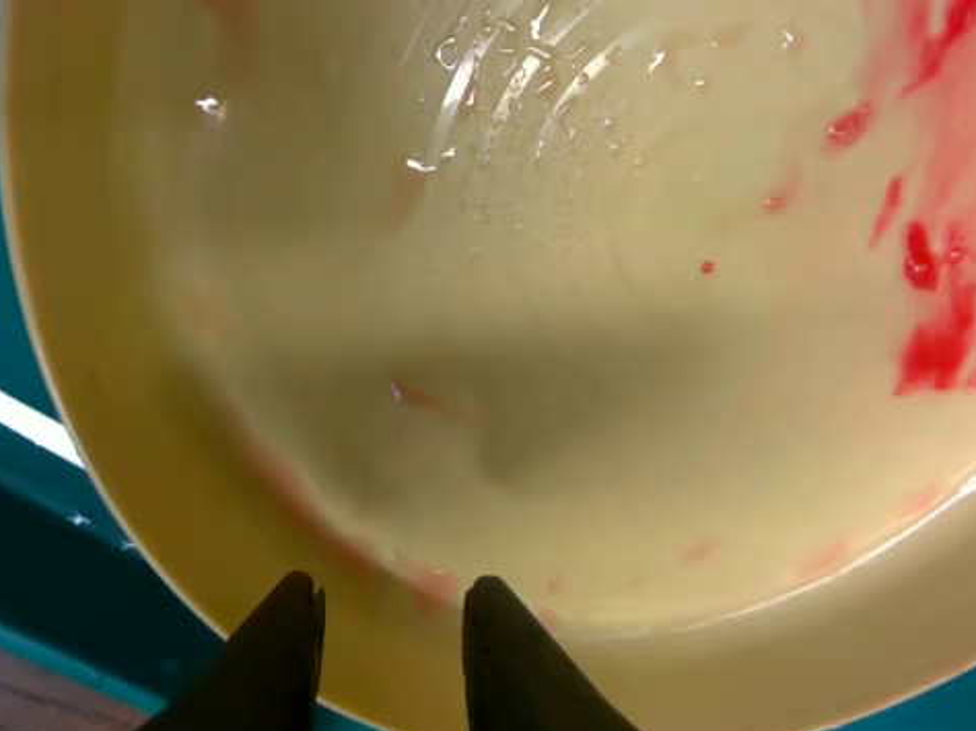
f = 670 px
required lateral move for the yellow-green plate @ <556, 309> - Right.
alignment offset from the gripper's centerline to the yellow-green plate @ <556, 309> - Go 2.6 cm right and 3.5 cm up.
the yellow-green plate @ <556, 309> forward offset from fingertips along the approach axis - 1 inch.
